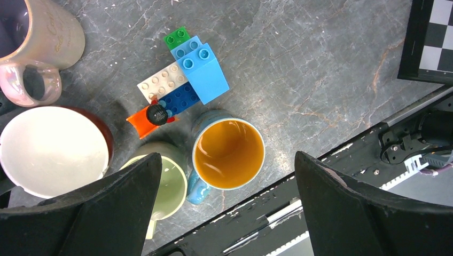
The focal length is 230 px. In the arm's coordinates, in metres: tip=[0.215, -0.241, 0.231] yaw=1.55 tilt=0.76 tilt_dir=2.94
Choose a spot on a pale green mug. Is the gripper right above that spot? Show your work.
Pale green mug: at (172, 190)
Going straight down, the gripper lands at: (205, 122)
Offset right in the picture: about -0.051 m
Offset up in the picture: about -0.091 m
Picture right, in the arm's axes = (cos(yaw), sin(yaw)) = (cos(1.55), sin(1.55)) = (0.021, 1.000)
Picture up, in the arm's axes = (-sin(yaw), cos(yaw)) = (-1.000, 0.021)
Move = offset right * picture right + offset up * picture up = -0.051 * (0.021, 1.000) + (-0.091) * (-1.000, 0.021) = (0.090, -0.053) m
Target = tip + move = (0.215, -0.241) + (0.090, -0.053) = (0.305, -0.294) m
Length of the move = sqrt(0.090^2 + (-0.053)^2) = 0.104 m
Lined up (within 0.02 m)? 0.104 >= 0.02, so no
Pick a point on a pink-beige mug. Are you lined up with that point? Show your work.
Pink-beige mug: at (41, 32)
Going straight down, the gripper lands at: (205, 122)
Offset right in the picture: about -0.161 m
Offset up in the picture: about 0.103 m
Picture right, in the arm's axes = (cos(yaw), sin(yaw)) = (cos(1.55), sin(1.55)) = (0.021, 1.000)
Picture up, in the arm's axes = (-sin(yaw), cos(yaw)) = (-1.000, 0.021)
Move = offset right * picture right + offset up * picture up = -0.161 * (0.021, 1.000) + 0.103 * (-1.000, 0.021) = (-0.106, -0.159) m
Target = tip + move = (0.215, -0.241) + (-0.106, -0.159) = (0.109, -0.400) m
Length of the move = sqrt((-0.106)^2 + (-0.159)^2) = 0.191 m
Lined up (within 0.02 m)? 0.191 >= 0.02, so no
